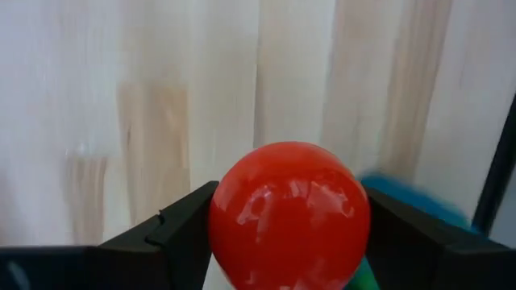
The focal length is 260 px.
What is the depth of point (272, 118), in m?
0.21
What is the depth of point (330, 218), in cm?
7.4
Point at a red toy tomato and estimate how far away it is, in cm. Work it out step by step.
Position in the image: (289, 209)
Edges: (210, 215), (368, 215)
Span in pixels = 368 - 210 = 158 px
Actual span: about 4.9 cm
Depth = focal length * actual span / span in pixels = 260 * 4.9 / 158 = 8.1 cm
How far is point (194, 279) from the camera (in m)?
0.08
